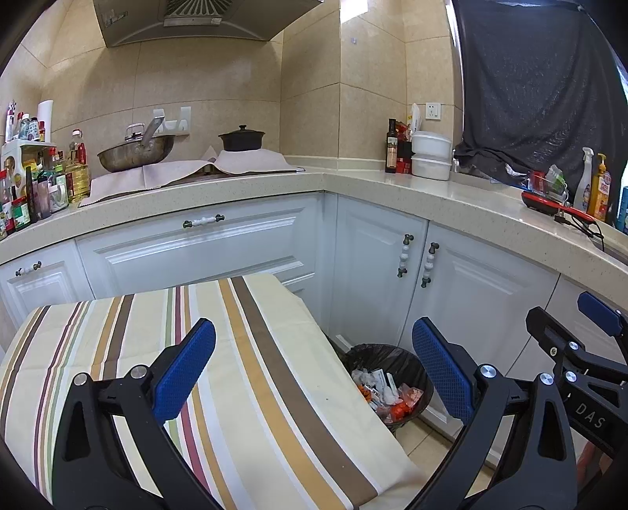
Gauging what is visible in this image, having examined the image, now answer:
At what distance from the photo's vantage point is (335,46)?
714 millimetres

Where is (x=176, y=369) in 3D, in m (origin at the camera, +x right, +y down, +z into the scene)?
(-0.053, 0.045, 0.075)

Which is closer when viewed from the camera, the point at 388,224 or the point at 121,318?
the point at 121,318

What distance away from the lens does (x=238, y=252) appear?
72.1 cm

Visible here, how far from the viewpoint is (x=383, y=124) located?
3.153ft

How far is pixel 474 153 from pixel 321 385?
3.280ft

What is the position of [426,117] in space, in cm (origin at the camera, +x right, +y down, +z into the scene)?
(53.6, -65.8, 94.3)

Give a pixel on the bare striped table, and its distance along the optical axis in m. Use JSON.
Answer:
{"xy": [255, 353], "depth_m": 0.352}

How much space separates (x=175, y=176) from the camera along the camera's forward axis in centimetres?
57.0

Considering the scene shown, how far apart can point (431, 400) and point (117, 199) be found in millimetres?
1066

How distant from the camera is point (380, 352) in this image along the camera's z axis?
2.162ft

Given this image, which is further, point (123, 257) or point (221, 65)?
point (221, 65)

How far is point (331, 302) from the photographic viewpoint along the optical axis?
0.97m

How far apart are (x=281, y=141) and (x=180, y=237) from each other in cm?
85.7

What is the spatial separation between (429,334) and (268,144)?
1.31 m

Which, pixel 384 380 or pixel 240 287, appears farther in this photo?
pixel 384 380

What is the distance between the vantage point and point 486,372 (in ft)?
0.21

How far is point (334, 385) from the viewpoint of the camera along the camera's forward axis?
301 millimetres
